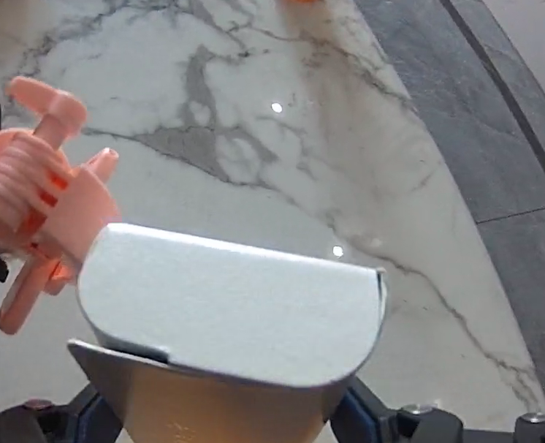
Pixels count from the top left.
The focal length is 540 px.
**Question:** Depth to point [389, 216], please. Round it.
**Answer:** 50 cm

**Question:** Quick check: how far is point [310, 6] from point [525, 390]? Round it.
**Answer:** 48 cm

**Question:** Calculate the distance from point [278, 32] to point [389, 216]. Round it.
**Answer:** 23 cm

**Question:** Could you estimate how far point [525, 390] is from the camera? Round it.
**Answer:** 47 cm

